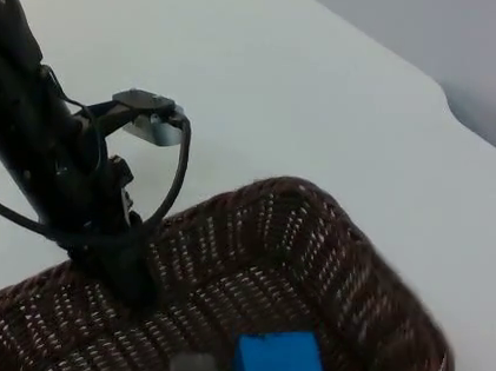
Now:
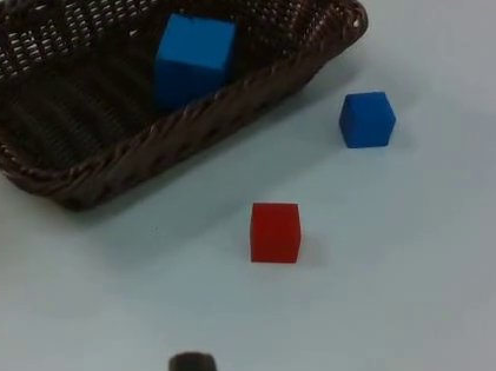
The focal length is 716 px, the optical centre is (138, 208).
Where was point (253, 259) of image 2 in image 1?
out of view
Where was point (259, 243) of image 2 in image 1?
out of view
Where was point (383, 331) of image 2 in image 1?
out of view
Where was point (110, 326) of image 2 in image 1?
out of view
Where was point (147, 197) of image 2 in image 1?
out of view
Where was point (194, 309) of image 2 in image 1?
out of view
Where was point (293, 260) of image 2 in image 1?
out of view
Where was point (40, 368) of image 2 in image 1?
out of view
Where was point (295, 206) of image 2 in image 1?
out of view
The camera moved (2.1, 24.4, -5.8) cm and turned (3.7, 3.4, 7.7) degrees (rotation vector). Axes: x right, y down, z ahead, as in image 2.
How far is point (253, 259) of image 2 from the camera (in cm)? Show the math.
Match in image 1: out of view, so can't triangulate
Estimated depth ≈ 47.3 cm
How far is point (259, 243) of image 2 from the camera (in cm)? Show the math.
Match in image 1: out of view, so can't triangulate
Estimated depth ≈ 46.1 cm
